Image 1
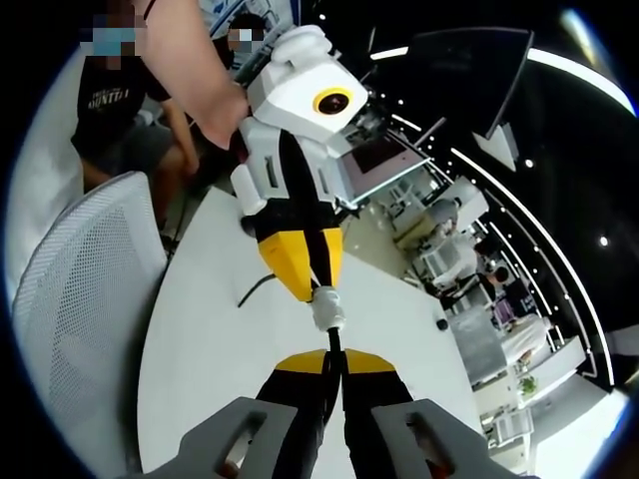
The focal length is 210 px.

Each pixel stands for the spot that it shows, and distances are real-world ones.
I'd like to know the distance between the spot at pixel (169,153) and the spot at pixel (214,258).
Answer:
27.5 inches or so.
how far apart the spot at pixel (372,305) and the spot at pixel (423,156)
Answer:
Around 17.3 inches, point to point.
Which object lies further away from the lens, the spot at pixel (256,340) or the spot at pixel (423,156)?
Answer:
The spot at pixel (423,156), it's more distant.
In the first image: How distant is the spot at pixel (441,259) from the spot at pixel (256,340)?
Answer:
Close to 114.4 inches.
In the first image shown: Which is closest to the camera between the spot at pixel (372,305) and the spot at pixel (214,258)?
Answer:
Pretty sure it's the spot at pixel (214,258).
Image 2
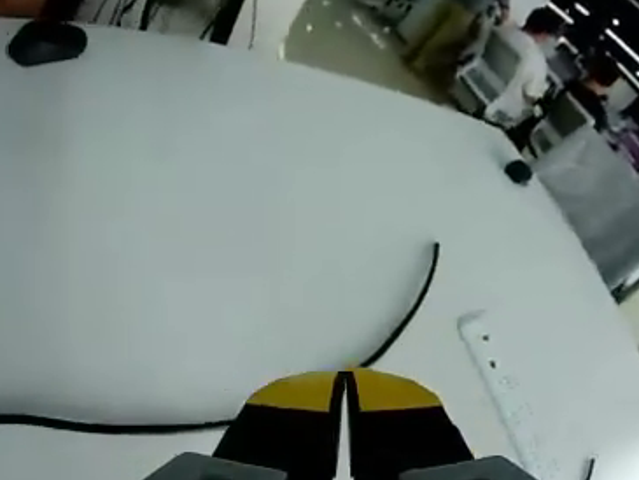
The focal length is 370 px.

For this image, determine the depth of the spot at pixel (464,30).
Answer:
Estimated at 106.8 inches.
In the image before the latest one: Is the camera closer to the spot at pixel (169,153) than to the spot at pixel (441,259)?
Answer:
yes
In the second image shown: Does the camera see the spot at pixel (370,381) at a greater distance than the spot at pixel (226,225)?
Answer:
no
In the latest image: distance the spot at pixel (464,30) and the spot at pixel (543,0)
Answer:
My estimate is 103.1 inches.
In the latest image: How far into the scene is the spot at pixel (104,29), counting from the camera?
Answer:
It's roughly 14.7 inches from the lens.
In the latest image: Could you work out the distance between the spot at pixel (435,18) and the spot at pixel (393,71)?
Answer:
They're about 28.1 inches apart.
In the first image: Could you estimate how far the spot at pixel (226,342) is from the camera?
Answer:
It's 10.6 inches away.
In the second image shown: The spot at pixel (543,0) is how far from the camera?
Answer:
It's about 146.7 inches away.
